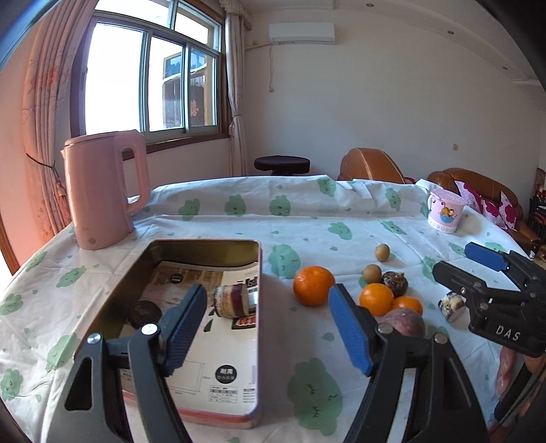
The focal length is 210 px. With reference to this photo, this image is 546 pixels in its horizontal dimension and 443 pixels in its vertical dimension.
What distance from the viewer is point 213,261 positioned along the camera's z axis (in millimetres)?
269

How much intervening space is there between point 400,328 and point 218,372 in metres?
0.156

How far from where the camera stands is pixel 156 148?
1203 millimetres

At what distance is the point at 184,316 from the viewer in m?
0.079

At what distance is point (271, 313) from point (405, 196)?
0.462 meters

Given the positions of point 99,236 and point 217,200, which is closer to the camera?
point 99,236

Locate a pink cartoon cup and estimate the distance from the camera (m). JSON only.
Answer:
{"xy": [444, 211], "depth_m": 0.348}

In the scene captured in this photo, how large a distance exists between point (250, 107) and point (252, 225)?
241.6 cm

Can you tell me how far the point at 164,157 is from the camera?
1.320 metres

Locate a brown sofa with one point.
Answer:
(478, 184)

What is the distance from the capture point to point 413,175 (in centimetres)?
212.0

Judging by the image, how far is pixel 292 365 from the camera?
0.501ft

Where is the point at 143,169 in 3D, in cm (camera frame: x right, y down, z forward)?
(-23.5, -12.1, 33.2)

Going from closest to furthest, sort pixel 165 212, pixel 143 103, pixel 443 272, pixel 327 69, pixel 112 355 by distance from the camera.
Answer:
pixel 112 355, pixel 443 272, pixel 165 212, pixel 143 103, pixel 327 69

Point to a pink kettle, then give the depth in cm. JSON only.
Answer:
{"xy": [102, 187], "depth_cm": 28.4}

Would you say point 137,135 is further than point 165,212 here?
No

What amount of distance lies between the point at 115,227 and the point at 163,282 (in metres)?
0.190

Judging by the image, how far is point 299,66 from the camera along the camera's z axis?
188.7 centimetres

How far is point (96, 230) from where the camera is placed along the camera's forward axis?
291mm

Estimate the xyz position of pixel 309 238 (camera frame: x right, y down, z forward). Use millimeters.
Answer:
(71, 9, 346)

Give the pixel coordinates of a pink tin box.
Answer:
(239,417)
